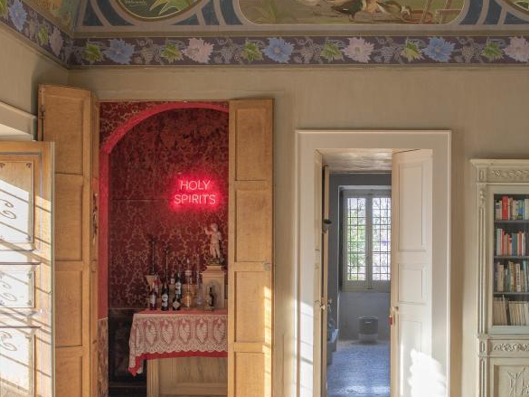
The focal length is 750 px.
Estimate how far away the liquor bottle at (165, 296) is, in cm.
825.0
